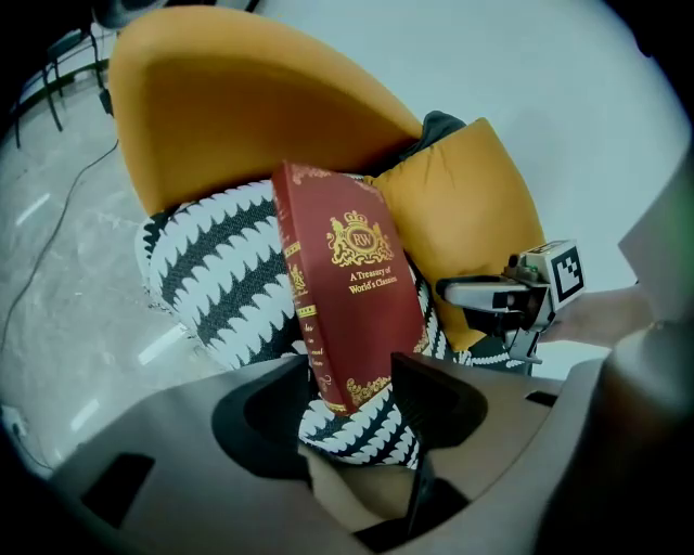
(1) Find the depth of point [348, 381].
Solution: 5.2 inches, roughly.
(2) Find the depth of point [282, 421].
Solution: 2.4 inches, roughly.
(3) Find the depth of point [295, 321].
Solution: 6.8 inches, roughly.
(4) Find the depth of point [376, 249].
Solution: 8.1 inches, roughly.
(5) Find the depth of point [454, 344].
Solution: 14.2 inches, roughly.
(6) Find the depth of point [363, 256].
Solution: 7.4 inches, roughly.
